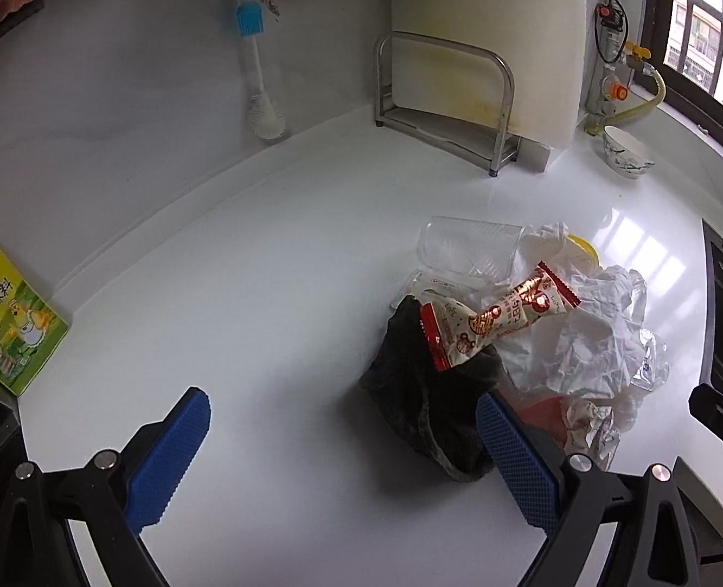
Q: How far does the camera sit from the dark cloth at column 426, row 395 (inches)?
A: 8.1 inches from the camera.
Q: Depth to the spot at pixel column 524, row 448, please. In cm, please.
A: The camera is 7.7 centimeters from the spot at pixel column 524, row 448.
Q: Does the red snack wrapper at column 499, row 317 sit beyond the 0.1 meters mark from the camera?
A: yes
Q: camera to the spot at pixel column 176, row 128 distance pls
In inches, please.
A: The depth is 11.5 inches.
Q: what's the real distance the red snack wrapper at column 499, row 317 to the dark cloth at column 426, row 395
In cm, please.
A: About 6.8 centimeters, straight-line.
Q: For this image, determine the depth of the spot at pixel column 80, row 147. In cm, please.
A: 21.8 centimeters, roughly.
